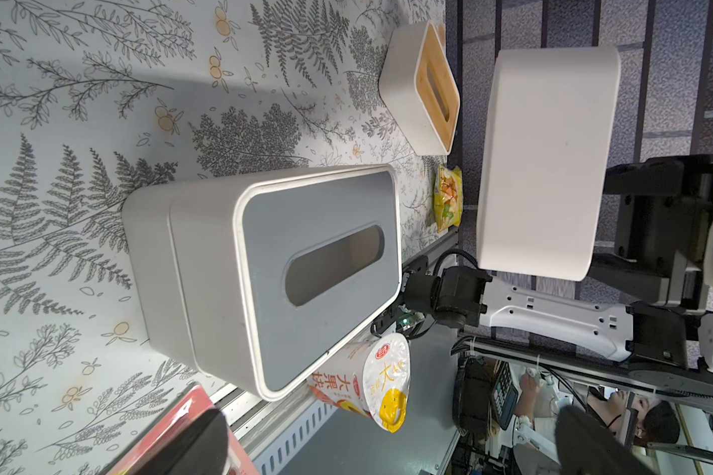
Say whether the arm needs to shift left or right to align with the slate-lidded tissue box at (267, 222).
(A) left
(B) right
A
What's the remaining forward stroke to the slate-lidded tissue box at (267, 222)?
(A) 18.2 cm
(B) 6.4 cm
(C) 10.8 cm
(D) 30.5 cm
C
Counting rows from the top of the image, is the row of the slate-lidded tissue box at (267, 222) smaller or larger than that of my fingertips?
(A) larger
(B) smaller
B
